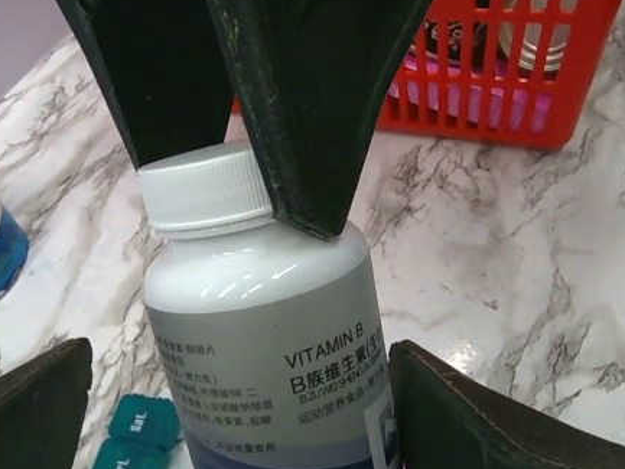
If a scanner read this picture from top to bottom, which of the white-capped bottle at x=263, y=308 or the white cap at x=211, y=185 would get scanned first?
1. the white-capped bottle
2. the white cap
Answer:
2
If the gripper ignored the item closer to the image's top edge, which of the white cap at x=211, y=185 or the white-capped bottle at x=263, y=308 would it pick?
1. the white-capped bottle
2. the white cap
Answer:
1
